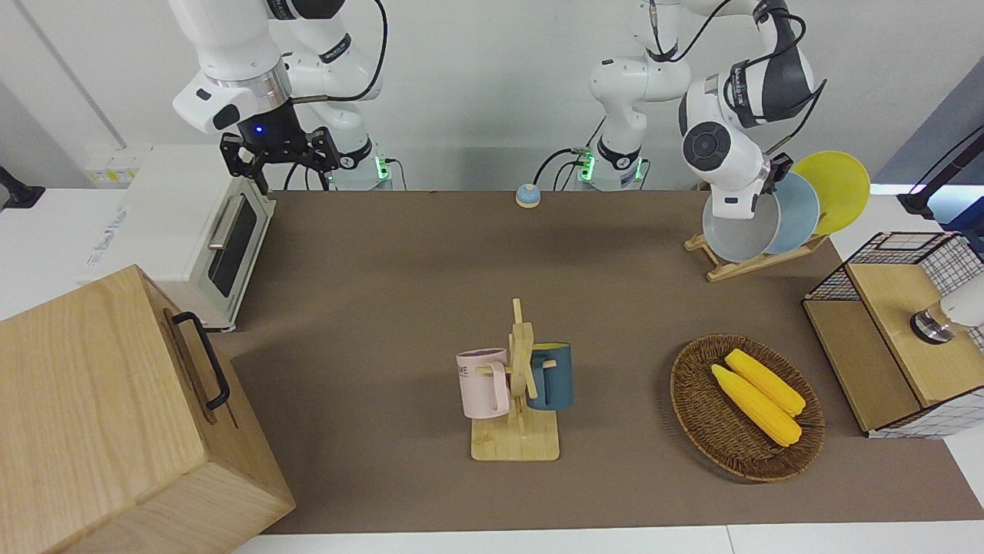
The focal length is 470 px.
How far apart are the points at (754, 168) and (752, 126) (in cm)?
7.0
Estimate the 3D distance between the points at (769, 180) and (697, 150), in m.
0.216
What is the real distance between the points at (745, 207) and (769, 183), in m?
0.089
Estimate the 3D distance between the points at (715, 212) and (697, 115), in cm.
19.4
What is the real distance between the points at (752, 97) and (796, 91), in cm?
5.4
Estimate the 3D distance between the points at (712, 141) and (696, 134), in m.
0.027
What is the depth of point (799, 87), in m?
0.665
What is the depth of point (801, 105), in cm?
68.4
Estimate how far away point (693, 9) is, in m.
0.810
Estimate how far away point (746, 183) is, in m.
0.779
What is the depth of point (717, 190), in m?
0.829
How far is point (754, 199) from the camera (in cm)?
80.5
